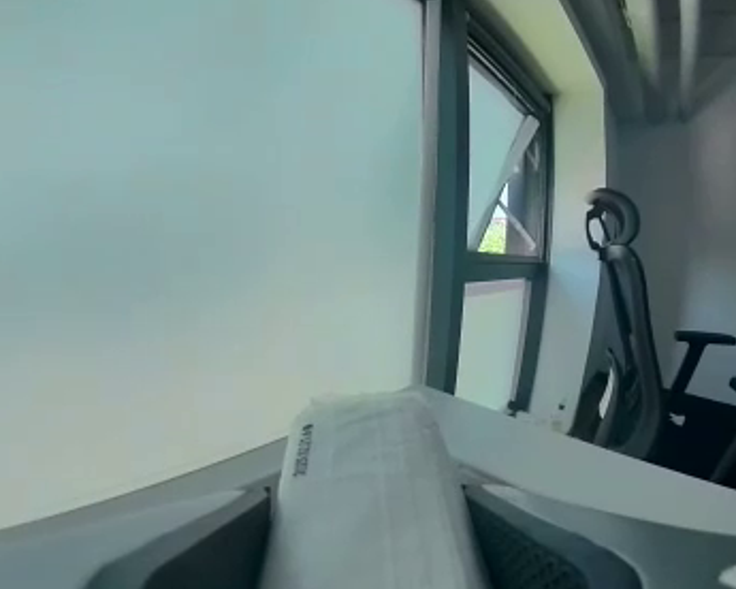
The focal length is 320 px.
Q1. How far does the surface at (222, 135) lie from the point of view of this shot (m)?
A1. 0.527 m from the camera.

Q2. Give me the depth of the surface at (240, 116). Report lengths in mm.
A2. I'd estimate 544 mm.

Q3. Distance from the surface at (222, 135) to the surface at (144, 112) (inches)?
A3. I'd say 5.5 in.

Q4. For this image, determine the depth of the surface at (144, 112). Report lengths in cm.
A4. Depth: 42.9 cm.

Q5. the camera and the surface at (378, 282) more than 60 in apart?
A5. No.

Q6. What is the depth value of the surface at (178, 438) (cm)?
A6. It's about 50.2 cm away.

